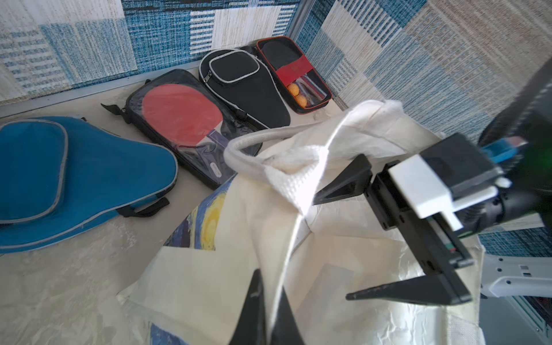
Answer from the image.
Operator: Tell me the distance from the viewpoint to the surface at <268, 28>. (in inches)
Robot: 25.7 in
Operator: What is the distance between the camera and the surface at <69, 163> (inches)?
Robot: 11.9 in
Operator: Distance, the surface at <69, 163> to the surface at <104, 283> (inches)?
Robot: 7.1 in
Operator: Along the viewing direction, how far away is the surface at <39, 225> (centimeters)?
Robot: 26.6 cm
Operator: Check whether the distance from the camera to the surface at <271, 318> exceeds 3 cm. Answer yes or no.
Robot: yes
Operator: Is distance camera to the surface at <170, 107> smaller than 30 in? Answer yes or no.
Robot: yes
